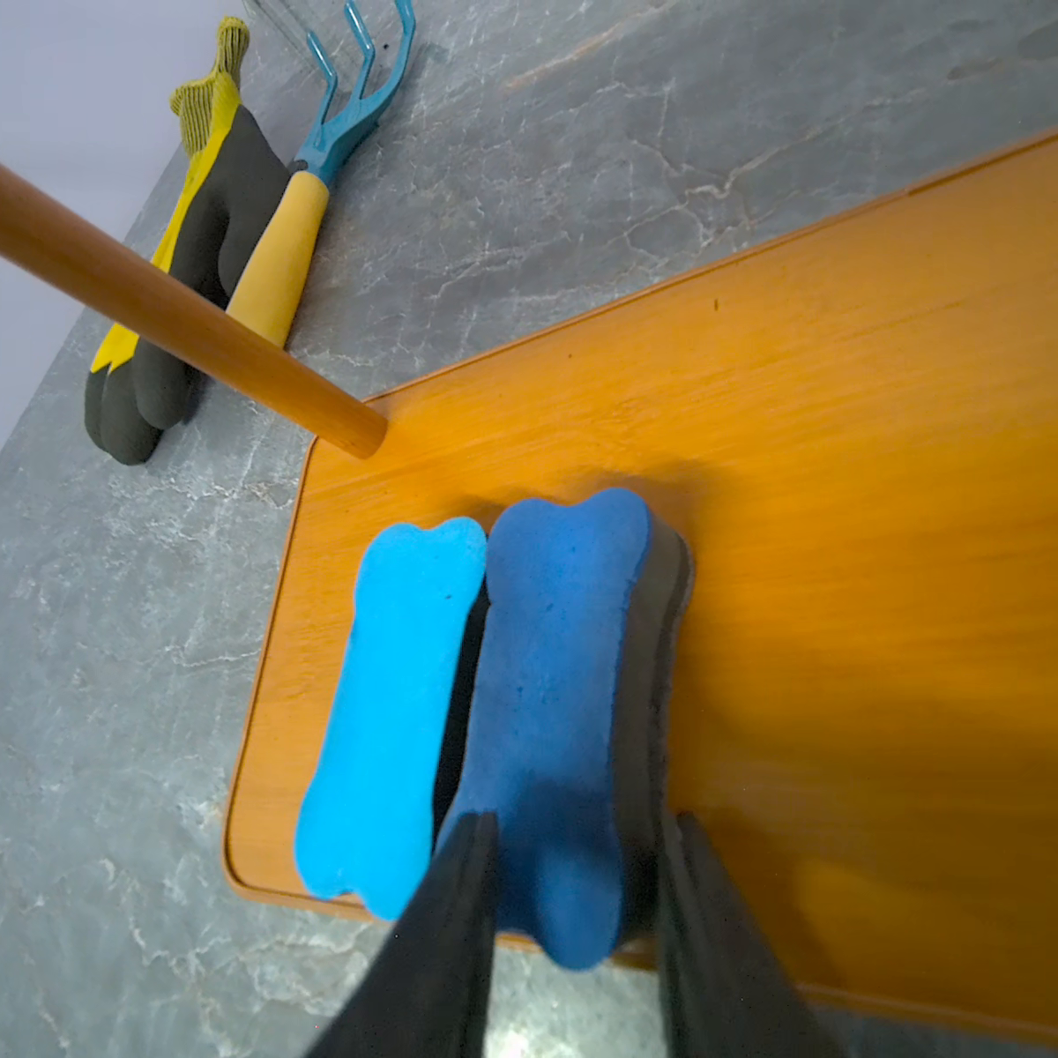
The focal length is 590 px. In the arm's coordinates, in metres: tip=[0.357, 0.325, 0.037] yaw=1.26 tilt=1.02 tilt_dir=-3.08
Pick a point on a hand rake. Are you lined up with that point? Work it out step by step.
Hand rake: at (307, 237)
Going straight down, the gripper lands at: (572, 853)
Offset right in the image ≈ -0.146 m
Offset up in the image ≈ 0.224 m
Image right, in the arm's axes = (cos(yaw), sin(yaw)) = (cos(1.26), sin(1.26)) = (0.306, 0.952)
Image up, in the arm's axes = (-sin(yaw), cos(yaw)) = (-0.952, 0.306)
Move = offset right × image right + offset up × image up = -0.146 × (0.306, 0.952) + 0.224 × (-0.952, 0.306) = (-0.258, -0.070) m
Goal = tip + move = (0.357, 0.325) + (-0.258, -0.070) = (0.099, 0.255) m
Distance to move = √((-0.258)² + (-0.070)²) = 0.267 m
Lined up (within 0.02 m)? 0.267 ≥ 0.02, so no
